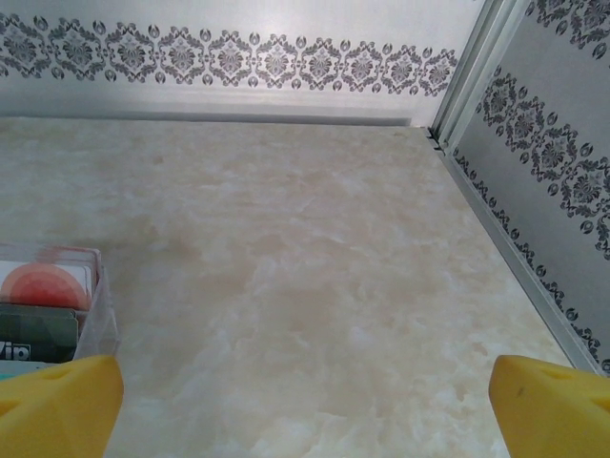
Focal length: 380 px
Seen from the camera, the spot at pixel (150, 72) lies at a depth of 19 inches.
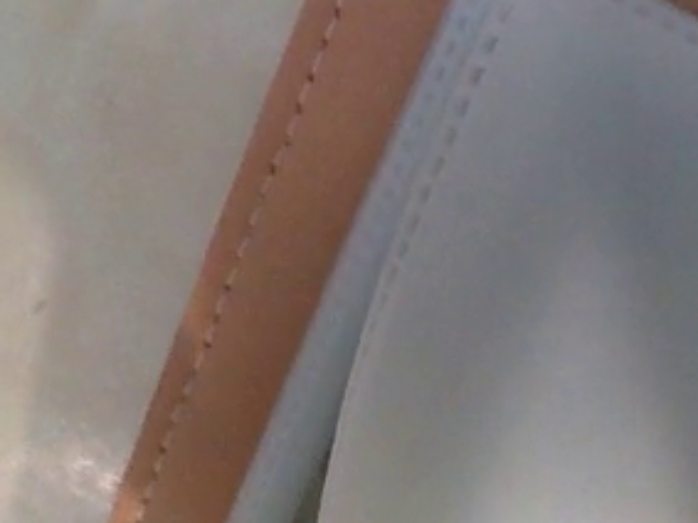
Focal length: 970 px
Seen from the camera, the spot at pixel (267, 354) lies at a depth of 4 inches.
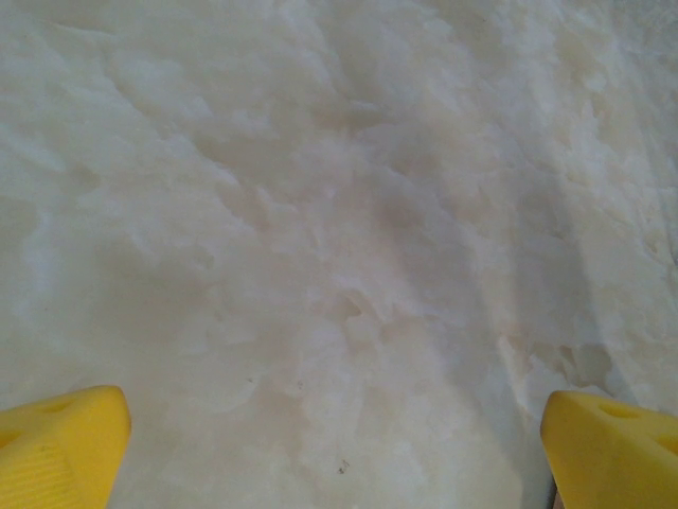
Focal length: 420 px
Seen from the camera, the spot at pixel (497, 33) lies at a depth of 11 inches.
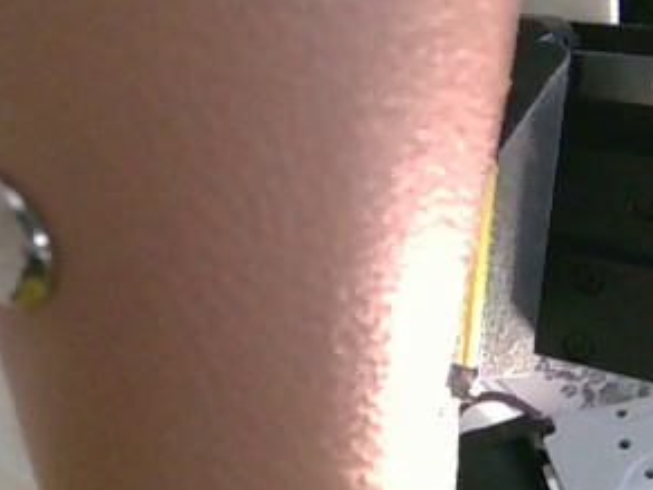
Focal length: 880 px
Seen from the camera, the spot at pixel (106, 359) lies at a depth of 2 inches.
